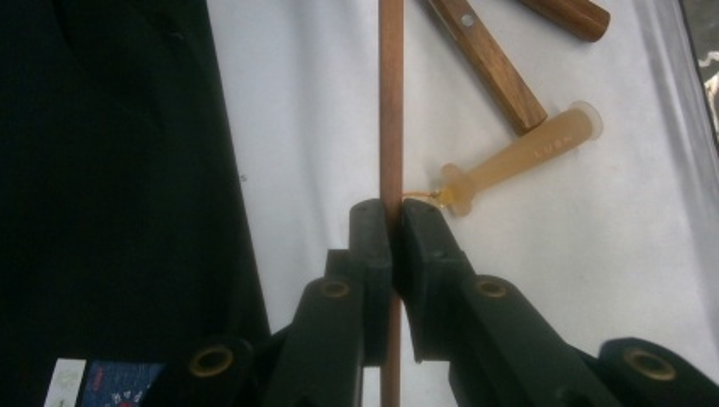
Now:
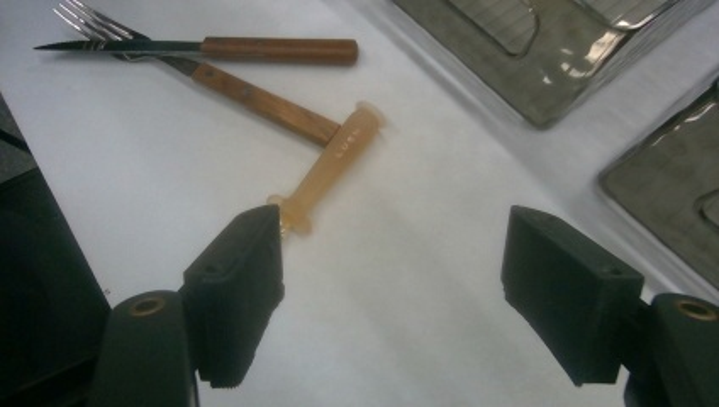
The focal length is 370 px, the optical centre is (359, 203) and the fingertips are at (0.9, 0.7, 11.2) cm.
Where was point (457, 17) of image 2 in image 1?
out of view
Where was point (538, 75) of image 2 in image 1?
out of view
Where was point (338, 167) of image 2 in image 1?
[528, 165]
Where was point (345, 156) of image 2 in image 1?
[542, 157]
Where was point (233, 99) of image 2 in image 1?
[447, 21]
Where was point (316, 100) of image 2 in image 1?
[530, 67]
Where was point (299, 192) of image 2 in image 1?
[476, 172]
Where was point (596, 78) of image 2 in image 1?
out of view
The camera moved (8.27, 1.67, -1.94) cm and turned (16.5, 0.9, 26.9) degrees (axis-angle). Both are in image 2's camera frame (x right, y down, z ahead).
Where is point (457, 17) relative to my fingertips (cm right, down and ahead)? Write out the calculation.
Match in image 1: out of view, so can't triangulate
Depth by eye ≈ 21.5 cm
Right of the camera = (x − centre x) × depth ÷ focal length = (457 − 359) × 21.5 ÷ 370 = 5.7 cm
Down from the camera = (y − centre y) × depth ÷ focal length = (17 − 203) × 21.5 ÷ 370 = -10.8 cm
Offset = (right, down, depth) − fingertips = (5.7, -10.8, 21.5) − (0.9, 0.7, 11.2) = (4.8, -11.5, 10.3) cm
Between the fingers? no
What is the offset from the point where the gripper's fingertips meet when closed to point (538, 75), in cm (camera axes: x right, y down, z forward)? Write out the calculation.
Match in image 1: out of view, so can't triangulate
Depth by eye ≈ 19.1 cm
Right of the camera = (x − centre x) × depth ÷ focal length = (538 − 359) × 19.1 ÷ 370 = 9.2 cm
Down from the camera = (y − centre y) × depth ÷ focal length = (75 − 203) × 19.1 ÷ 370 = -6.6 cm
Offset = (right, down, depth) − fingertips = (9.2, -6.6, 19.1) − (0.9, 0.7, 11.2) = (8.3, -7.3, 7.9) cm
Between the fingers? no
